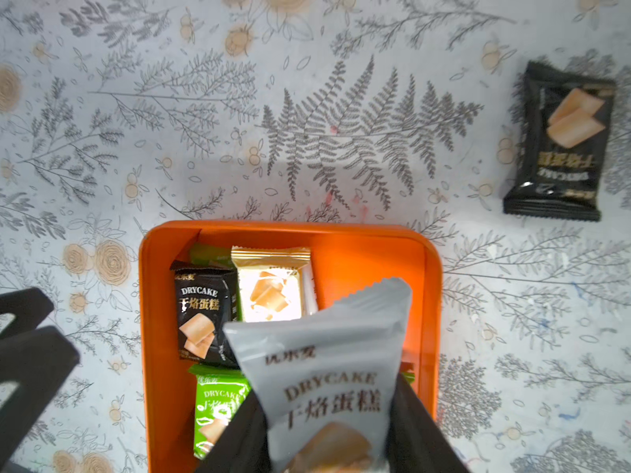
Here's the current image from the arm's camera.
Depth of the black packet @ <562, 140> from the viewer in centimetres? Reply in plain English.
Its depth is about 14.9 centimeters.
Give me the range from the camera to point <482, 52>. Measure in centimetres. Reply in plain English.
I'd estimate 16.8 centimeters.
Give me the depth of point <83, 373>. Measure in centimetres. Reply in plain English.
That's 27.0 centimeters.
